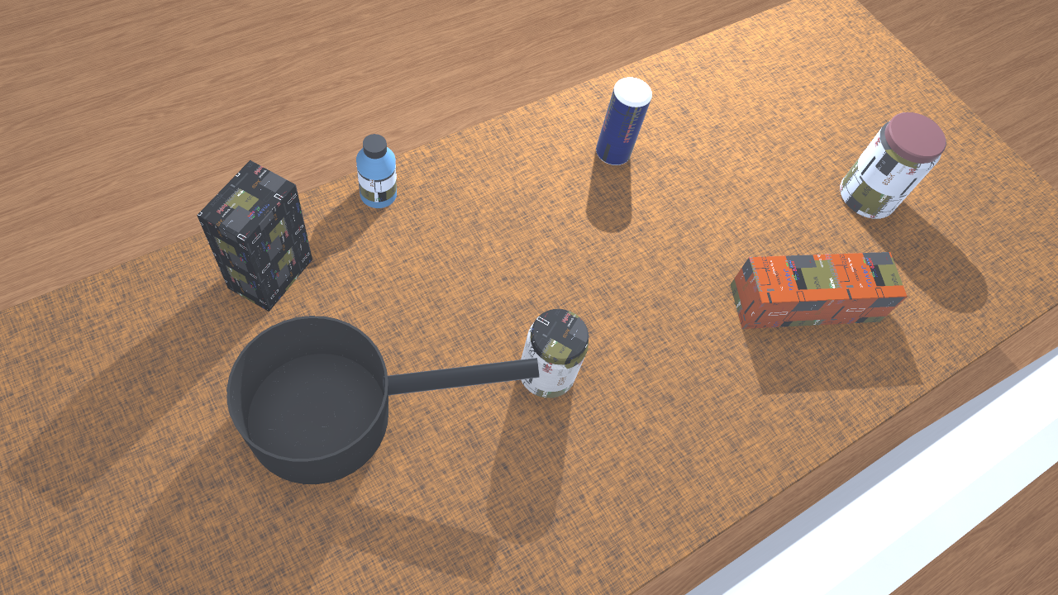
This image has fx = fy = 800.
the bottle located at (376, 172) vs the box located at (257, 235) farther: The bottle.
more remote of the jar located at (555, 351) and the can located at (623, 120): The can.
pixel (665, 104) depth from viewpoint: 1258 mm.
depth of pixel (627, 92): 1078 mm.
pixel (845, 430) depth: 1024 mm.
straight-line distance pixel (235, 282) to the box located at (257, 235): 125 mm.
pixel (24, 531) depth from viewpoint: 851 mm.
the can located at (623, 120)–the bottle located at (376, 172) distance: 343 mm.
